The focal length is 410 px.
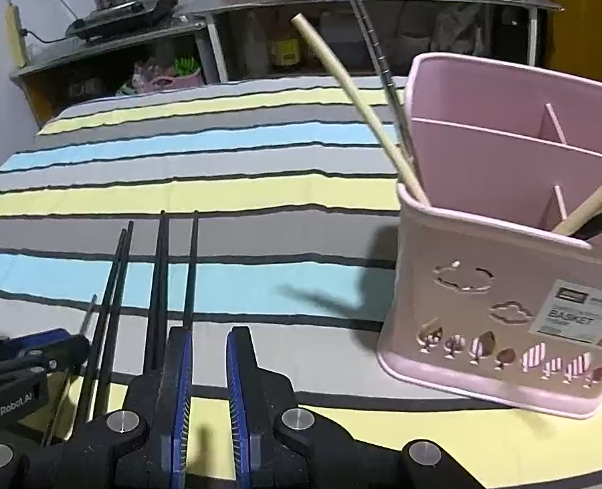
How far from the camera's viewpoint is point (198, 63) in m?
1.168

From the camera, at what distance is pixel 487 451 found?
17.3cm

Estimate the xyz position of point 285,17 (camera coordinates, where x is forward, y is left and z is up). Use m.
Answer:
(1.327, 0.017, 0.811)

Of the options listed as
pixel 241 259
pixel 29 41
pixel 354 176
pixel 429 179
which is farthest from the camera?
pixel 29 41

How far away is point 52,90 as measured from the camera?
4.157ft

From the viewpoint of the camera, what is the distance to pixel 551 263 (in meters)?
0.133

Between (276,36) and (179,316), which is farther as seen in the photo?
(276,36)

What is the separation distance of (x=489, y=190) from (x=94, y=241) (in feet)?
0.979

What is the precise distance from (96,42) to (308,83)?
0.950 metres

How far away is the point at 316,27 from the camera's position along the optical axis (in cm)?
135.5

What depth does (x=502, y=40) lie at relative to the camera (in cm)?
129.9

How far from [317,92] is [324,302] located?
33.5cm

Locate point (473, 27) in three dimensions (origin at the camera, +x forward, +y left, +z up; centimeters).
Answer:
(127.8, -68.6, 77.0)

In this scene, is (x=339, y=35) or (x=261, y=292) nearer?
(x=261, y=292)

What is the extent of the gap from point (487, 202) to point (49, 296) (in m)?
0.300

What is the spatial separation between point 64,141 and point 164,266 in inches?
13.25

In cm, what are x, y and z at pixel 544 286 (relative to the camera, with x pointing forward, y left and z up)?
(14.1, -9.8, -1.6)

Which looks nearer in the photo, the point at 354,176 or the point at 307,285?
the point at 307,285

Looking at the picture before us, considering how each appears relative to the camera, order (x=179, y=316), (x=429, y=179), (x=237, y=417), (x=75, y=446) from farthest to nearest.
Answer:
(x=179, y=316), (x=429, y=179), (x=237, y=417), (x=75, y=446)

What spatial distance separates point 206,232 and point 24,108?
1348mm

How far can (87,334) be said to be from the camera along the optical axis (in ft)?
0.803

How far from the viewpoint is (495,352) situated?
17.8 cm

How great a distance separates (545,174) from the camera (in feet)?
0.521
